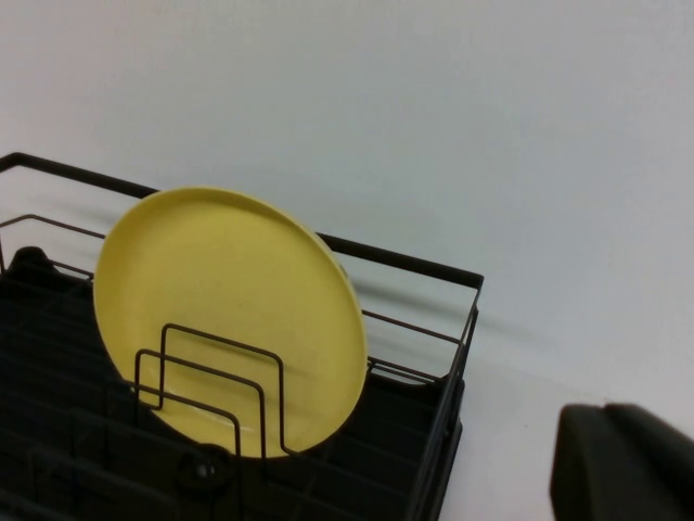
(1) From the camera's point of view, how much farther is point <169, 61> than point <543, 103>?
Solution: Close to 0.094 m.
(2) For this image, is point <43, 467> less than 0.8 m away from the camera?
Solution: Yes
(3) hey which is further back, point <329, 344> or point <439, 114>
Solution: Point <439, 114> is more distant.
